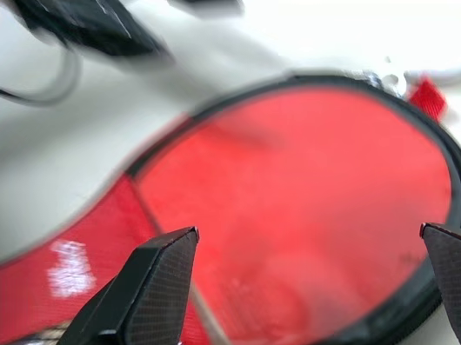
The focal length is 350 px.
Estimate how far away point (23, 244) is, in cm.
20.6
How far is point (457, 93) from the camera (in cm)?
21.6
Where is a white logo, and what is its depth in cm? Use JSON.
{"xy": [70, 278], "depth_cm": 17.8}
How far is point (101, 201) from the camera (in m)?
0.20
